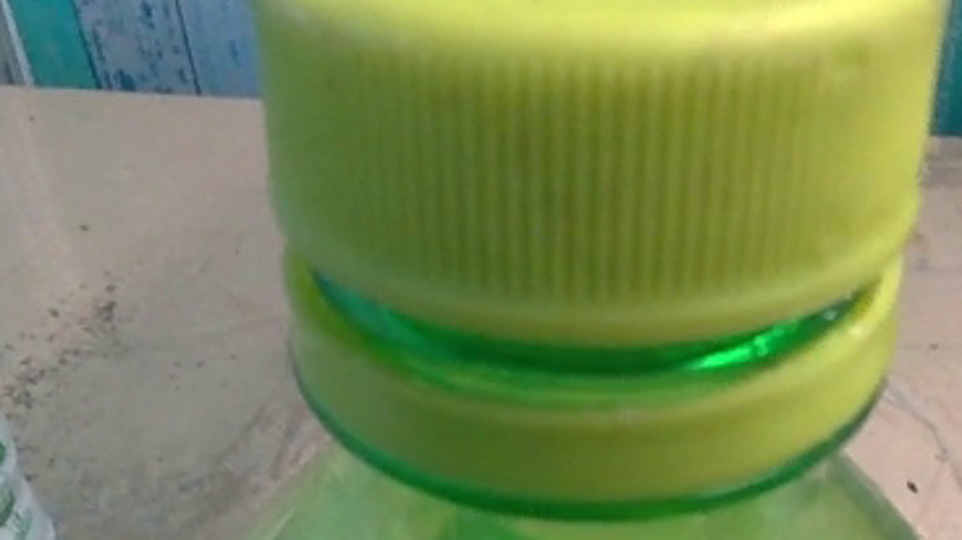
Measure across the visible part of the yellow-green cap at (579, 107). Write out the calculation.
True size ≈ 3.7 cm
Edge pixels: (266, 107), (929, 107)
Apparent size = 929 - 266 = 663 px
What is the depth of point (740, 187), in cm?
5.2
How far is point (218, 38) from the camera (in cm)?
69.5
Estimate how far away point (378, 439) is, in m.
0.063
